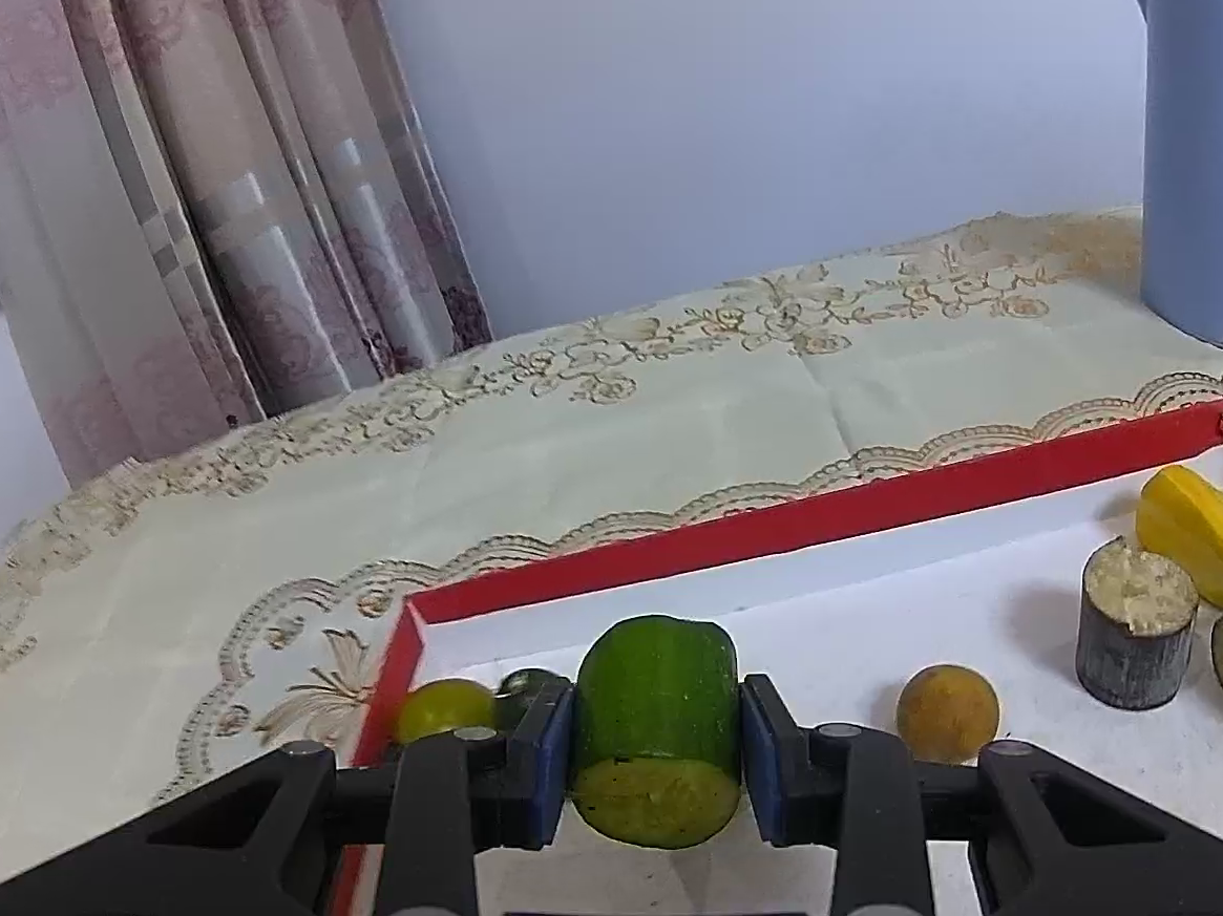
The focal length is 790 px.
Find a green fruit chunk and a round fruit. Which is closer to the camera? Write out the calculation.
Green fruit chunk: at (659, 679), depth ≈ 13.8 cm
Round fruit: at (945, 711), depth ≈ 18.5 cm
Comparison: 13.8 < 18.5
Closer: green fruit chunk
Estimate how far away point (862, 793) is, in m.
0.085
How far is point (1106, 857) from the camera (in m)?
0.063
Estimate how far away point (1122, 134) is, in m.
0.886
